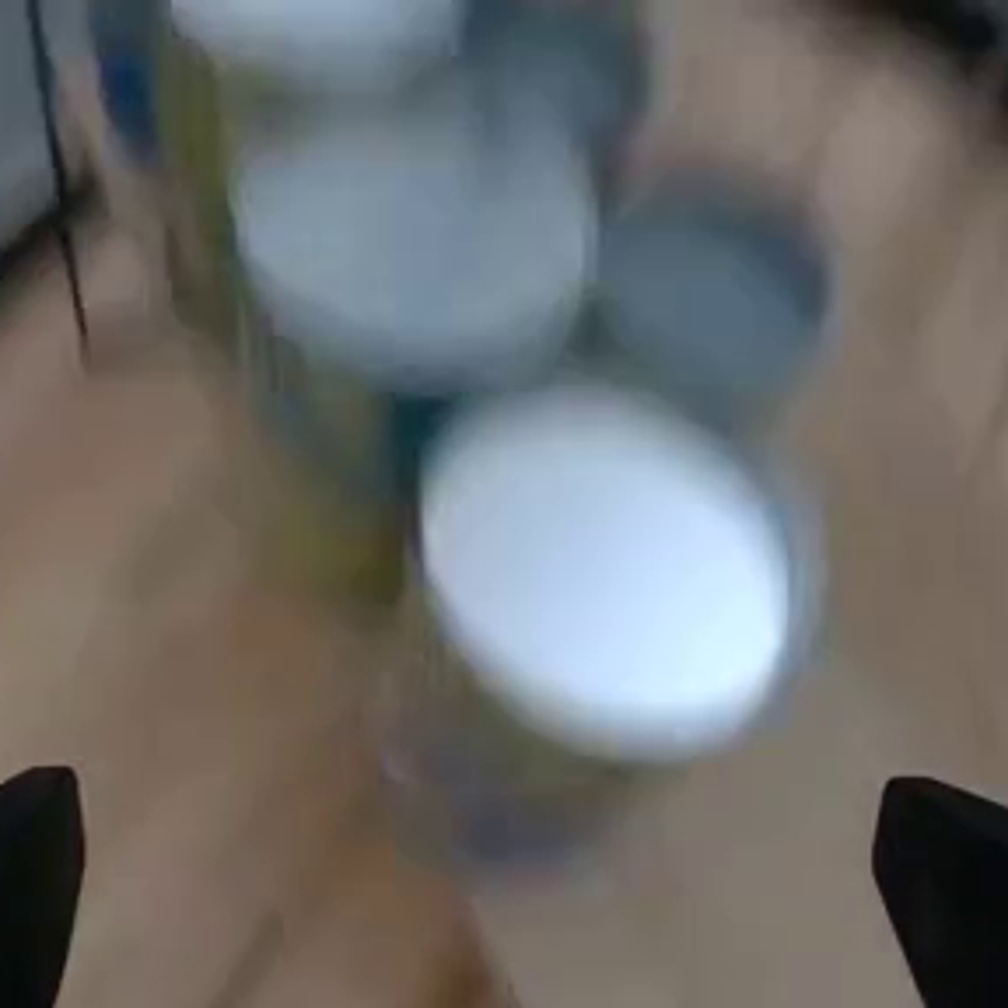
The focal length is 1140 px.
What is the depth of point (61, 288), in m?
0.47
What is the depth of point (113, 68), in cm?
30.0
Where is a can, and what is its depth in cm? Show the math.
Location: (617, 589)
Endpoints: (411, 596), (791, 674)
Span in pixels = √((791 − 411)² + (674 − 596)²) = 388 px
Real span ≈ 6.0 cm
Distance from the camera = focal length × real span ÷ span in pixels = 1140 × 6.0 ÷ 388 = 17.6 cm
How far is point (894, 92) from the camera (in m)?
0.60
